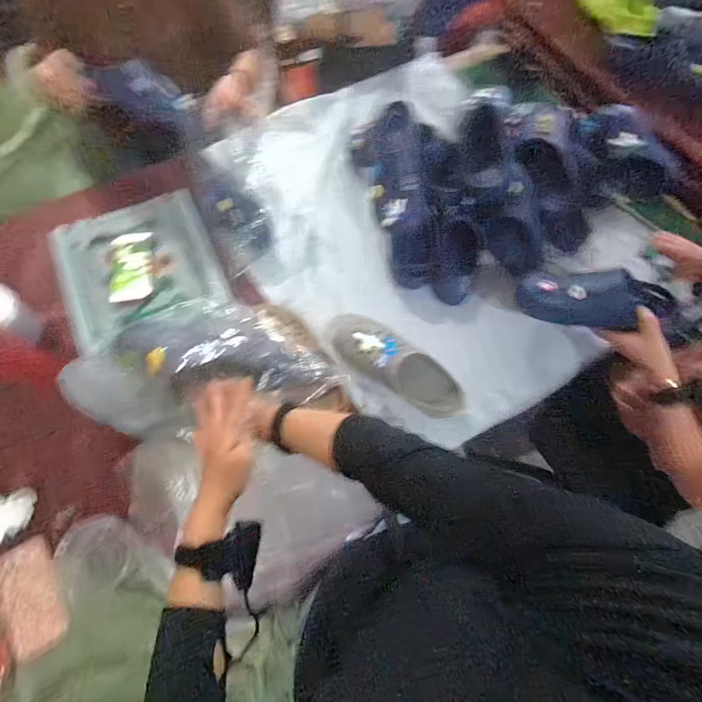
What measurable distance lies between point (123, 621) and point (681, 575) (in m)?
1.015

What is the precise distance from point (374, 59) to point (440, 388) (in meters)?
1.030

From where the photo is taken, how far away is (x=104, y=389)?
667mm

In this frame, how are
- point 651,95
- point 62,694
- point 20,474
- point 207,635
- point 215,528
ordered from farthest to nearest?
1. point 651,95
2. point 20,474
3. point 62,694
4. point 215,528
5. point 207,635

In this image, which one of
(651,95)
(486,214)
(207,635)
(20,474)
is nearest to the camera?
(207,635)

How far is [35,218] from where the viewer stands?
90.4 centimetres

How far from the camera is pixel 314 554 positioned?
2.252ft

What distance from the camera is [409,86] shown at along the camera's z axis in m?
1.046

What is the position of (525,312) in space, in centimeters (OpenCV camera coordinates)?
(36.9, -8.1, 79.7)

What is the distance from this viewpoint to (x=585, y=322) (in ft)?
2.380

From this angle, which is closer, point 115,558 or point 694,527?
point 115,558

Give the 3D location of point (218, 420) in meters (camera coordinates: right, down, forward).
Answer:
(-0.168, 0.088, 0.479)

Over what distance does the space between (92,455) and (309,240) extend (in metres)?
0.603

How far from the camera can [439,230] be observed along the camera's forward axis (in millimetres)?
812

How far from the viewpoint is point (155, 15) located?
0.906 meters

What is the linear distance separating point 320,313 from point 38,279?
2.171 ft

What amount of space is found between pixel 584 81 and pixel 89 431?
4.768ft

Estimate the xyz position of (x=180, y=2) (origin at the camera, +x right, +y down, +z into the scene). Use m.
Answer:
(-0.405, -0.828, 0.896)

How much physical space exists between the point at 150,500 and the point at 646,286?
3.272 feet

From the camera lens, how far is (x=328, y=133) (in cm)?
98.1

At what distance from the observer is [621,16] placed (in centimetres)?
94.5

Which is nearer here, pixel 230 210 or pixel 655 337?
pixel 655 337

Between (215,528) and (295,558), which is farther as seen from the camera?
(295,558)
